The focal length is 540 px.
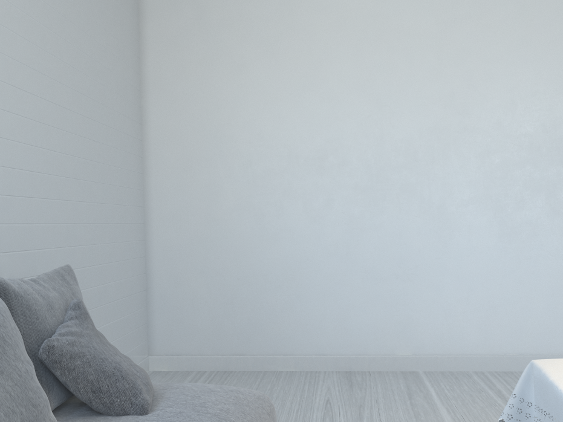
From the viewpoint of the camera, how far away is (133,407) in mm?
2099

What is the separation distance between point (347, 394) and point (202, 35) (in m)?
3.24

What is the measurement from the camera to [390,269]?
4549 mm

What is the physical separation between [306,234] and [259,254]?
1.47ft

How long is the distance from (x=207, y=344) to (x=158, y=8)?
3019 millimetres

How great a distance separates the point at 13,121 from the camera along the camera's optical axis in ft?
9.42

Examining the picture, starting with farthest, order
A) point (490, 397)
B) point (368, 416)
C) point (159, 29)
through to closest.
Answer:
point (159, 29)
point (490, 397)
point (368, 416)

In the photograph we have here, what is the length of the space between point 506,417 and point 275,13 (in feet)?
12.4

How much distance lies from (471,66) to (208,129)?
7.53 feet

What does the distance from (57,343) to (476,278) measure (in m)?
3.47

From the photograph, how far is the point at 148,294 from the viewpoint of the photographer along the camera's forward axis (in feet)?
15.6

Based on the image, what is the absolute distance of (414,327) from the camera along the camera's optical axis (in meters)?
4.52

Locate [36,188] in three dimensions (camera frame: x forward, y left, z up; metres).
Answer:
(3.07, 1.40, 0.13)

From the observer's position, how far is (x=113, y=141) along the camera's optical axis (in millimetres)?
4182

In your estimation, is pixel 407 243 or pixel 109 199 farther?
pixel 407 243

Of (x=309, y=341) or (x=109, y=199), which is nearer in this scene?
(x=109, y=199)

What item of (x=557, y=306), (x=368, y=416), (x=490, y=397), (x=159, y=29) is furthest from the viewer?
(x=159, y=29)

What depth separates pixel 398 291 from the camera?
4539 millimetres

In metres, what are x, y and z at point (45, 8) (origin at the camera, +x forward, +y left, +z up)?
(3.24, 1.42, 1.22)

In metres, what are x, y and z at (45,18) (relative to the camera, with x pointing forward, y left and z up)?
(3.23, 1.42, 1.16)

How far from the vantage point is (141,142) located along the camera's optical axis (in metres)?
4.77

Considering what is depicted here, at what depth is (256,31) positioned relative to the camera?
15.5 feet
